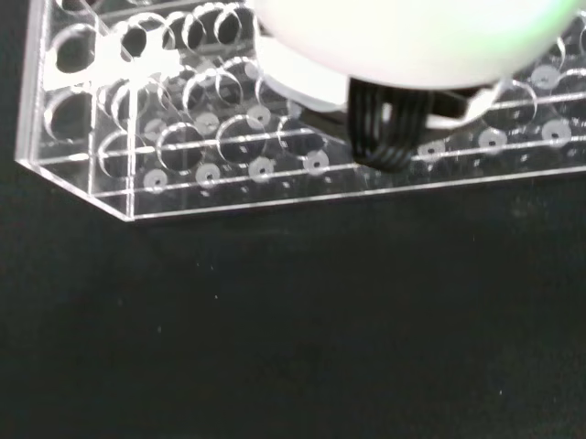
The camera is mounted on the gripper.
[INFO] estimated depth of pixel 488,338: 21 cm
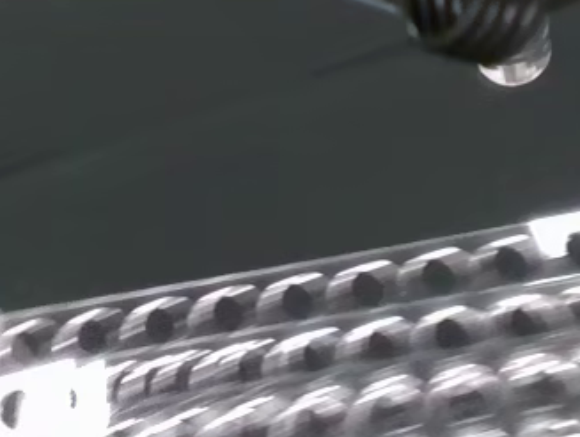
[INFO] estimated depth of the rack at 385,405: 40 cm
